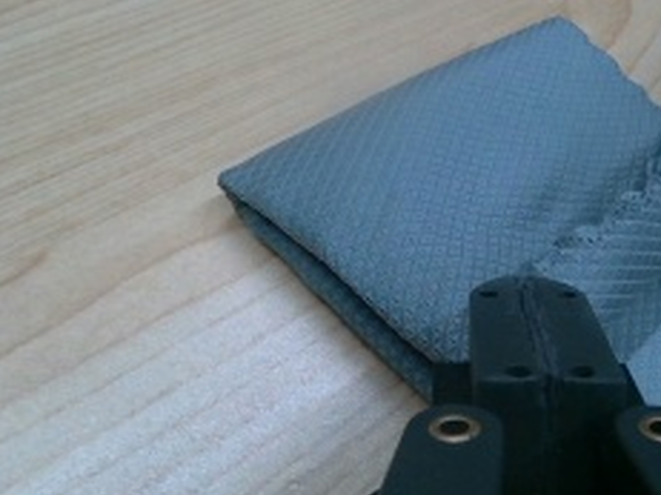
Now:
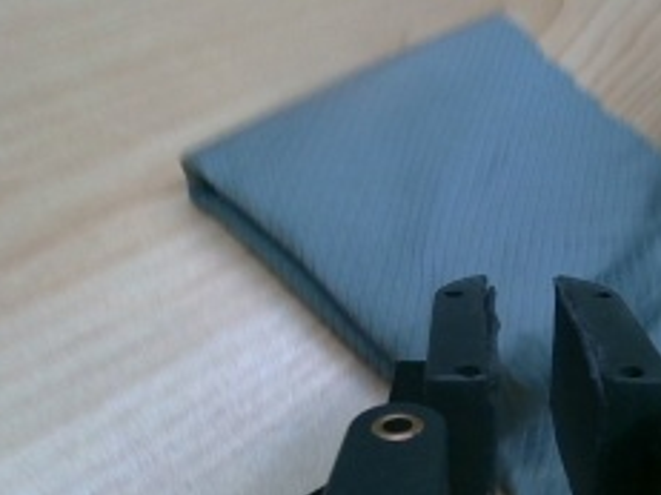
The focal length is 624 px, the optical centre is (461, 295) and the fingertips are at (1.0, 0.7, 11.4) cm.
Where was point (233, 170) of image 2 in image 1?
[275, 187]
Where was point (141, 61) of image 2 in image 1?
[194, 81]
